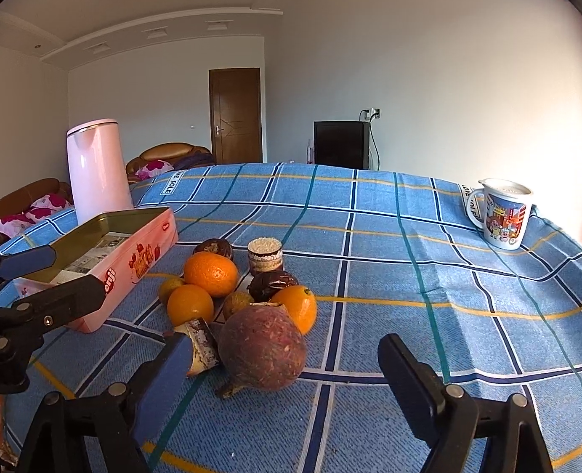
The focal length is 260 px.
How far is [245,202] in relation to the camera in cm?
45.5

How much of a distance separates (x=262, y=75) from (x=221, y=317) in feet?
15.66

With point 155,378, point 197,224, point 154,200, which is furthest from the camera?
point 154,200

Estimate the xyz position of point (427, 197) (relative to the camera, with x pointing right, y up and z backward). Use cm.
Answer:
(24.4, 7.4, -41.7)

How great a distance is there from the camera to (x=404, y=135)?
1.40m

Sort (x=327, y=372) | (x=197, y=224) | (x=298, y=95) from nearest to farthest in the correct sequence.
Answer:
(x=327, y=372) < (x=197, y=224) < (x=298, y=95)

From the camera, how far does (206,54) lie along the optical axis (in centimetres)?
341.8

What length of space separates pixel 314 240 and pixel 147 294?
20.2cm

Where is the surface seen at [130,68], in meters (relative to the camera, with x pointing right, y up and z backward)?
(-2.591, 2.890, -2.995)

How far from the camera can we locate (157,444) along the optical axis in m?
0.09

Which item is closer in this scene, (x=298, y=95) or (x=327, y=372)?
(x=327, y=372)

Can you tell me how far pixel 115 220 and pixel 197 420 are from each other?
34.5 cm

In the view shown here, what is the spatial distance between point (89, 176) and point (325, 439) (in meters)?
0.55

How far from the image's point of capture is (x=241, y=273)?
252 millimetres

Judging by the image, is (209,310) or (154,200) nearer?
(209,310)

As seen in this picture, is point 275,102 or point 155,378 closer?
point 155,378

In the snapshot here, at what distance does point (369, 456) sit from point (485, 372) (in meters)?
0.10

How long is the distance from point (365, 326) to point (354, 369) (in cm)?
4.2

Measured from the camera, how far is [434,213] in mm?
398

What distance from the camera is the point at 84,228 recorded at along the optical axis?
29.2cm

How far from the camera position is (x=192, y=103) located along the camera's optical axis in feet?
12.07

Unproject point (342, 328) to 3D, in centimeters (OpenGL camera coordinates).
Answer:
(3.9, -6.7, -18.0)

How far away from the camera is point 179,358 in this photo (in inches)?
3.31
